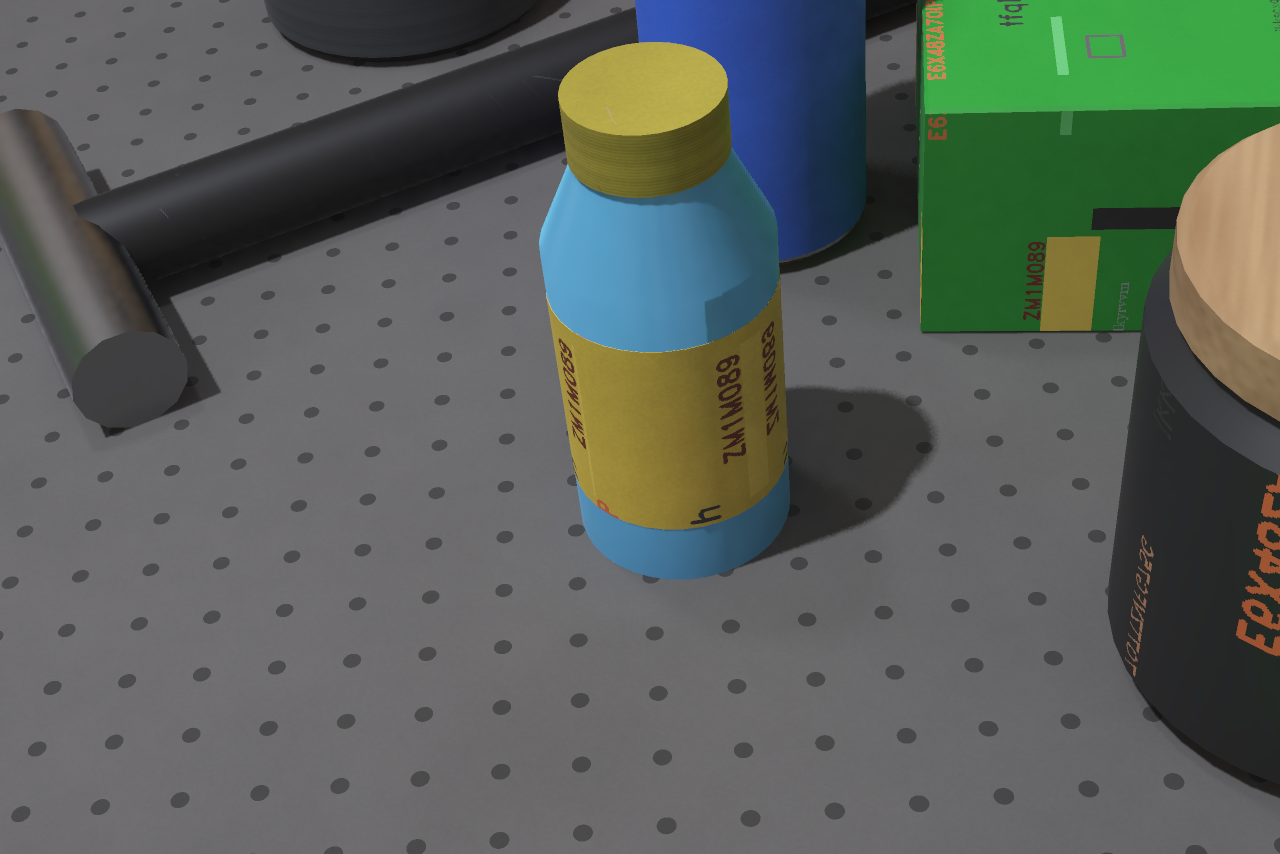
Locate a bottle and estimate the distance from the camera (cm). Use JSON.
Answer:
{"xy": [666, 317], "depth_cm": 32.6}

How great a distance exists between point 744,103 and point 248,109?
0.18m

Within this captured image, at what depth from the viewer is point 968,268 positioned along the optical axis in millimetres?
409

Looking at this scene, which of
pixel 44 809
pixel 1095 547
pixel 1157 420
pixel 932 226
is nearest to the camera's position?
pixel 1157 420

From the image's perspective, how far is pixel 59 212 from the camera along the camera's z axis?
0.45 m

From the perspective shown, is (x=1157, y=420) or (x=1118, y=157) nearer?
(x=1157, y=420)

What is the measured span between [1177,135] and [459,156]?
0.19 m

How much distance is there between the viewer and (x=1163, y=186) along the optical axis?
1.275 ft

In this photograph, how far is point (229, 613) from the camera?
0.38 metres

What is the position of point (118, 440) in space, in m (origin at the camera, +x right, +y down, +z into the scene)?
(-0.121, 0.003, 0.421)

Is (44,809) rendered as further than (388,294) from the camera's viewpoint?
No

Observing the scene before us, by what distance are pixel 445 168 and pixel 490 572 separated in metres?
0.14

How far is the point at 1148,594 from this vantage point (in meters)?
0.32

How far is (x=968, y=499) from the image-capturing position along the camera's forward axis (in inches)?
15.08

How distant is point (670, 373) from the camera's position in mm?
335

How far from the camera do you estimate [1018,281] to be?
1.345ft

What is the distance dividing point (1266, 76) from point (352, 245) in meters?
0.23

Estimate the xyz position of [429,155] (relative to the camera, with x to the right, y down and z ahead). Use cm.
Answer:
(-5.5, -7.0, 47.1)
